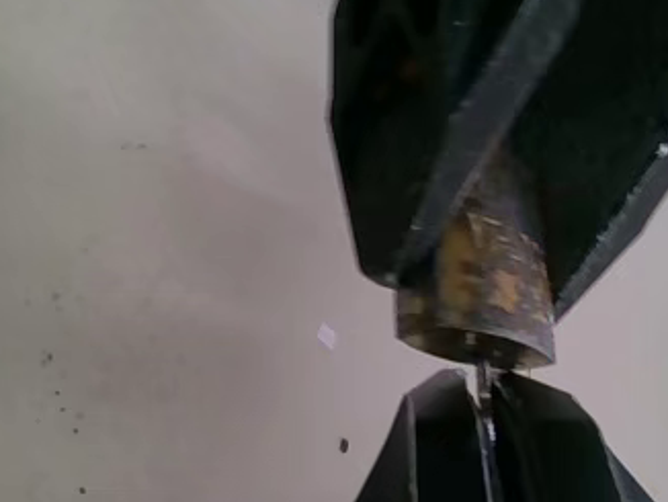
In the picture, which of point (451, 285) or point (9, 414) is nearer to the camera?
point (451, 285)

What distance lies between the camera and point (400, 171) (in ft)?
0.259

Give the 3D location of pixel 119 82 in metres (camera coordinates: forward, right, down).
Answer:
(0.165, -0.042, -0.033)

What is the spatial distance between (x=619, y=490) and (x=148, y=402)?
98 millimetres

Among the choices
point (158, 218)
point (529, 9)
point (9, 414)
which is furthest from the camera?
point (158, 218)

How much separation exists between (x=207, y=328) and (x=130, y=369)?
0.021 metres

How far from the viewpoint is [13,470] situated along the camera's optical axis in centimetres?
12.2

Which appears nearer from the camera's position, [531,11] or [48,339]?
[531,11]

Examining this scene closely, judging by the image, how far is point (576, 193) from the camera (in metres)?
0.096

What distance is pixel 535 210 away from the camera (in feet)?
0.320

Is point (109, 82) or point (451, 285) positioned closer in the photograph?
point (451, 285)

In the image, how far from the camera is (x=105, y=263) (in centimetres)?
14.9

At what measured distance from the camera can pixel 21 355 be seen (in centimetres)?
13.0

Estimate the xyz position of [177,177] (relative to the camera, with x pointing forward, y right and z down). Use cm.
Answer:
(16.9, -3.2, -1.5)

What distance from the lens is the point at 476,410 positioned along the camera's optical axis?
0.077 m

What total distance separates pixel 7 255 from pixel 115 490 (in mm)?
43

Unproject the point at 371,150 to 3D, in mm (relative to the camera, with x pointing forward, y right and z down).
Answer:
(85, 4, -10)

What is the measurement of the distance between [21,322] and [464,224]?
79 millimetres

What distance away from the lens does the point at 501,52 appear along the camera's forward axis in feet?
0.235

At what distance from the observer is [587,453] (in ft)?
0.228

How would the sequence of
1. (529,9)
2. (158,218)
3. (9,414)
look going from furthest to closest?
(158,218), (9,414), (529,9)

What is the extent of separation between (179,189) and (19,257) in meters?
0.041
